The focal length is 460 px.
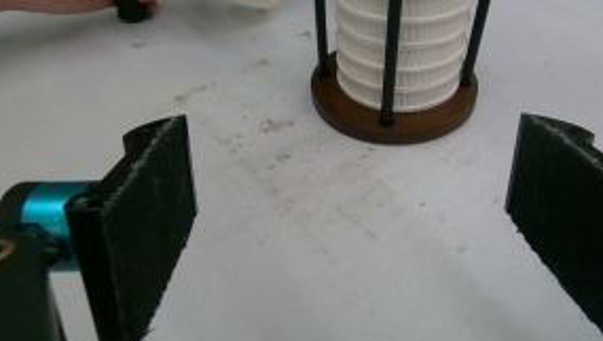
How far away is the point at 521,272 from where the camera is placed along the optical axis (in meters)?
0.203

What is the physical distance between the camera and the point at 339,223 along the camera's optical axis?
230 mm

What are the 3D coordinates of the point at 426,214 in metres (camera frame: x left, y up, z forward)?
(-0.063, -0.022, 0.230)

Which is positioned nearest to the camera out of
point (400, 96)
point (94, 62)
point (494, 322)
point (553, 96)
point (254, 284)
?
point (494, 322)

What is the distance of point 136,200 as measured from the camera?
3.21 inches

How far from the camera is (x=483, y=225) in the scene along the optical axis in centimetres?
22.2

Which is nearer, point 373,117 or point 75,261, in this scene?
point 75,261

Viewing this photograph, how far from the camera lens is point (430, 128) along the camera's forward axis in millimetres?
261

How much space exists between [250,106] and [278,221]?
10.1cm

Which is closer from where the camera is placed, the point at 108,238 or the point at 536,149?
the point at 108,238

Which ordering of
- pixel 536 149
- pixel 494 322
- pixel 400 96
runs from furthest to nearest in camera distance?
1. pixel 400 96
2. pixel 494 322
3. pixel 536 149

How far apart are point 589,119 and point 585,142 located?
0.221 metres

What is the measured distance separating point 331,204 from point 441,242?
5.8cm

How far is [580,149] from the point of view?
3.33 inches

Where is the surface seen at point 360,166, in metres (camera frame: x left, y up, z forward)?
(-0.034, 0.002, 0.258)

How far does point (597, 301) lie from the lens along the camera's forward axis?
0.262 feet

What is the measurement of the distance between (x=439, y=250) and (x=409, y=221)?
0.022 metres

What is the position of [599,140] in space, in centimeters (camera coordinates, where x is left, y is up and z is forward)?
(-17.3, 1.7, 25.9)

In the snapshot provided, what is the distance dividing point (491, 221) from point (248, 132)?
14.9 centimetres

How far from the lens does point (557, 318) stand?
186 mm

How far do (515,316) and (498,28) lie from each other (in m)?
0.252

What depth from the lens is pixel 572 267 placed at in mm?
87
